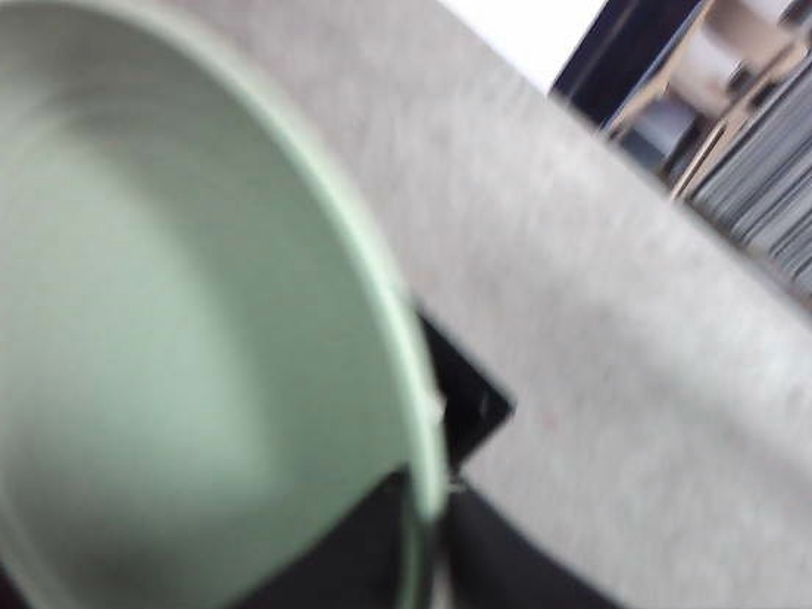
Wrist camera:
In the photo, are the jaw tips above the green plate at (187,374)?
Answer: no
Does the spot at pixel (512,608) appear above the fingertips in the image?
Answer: no
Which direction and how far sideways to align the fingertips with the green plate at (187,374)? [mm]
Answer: 61 left
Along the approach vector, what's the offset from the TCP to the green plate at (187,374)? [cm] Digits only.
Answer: 4.5
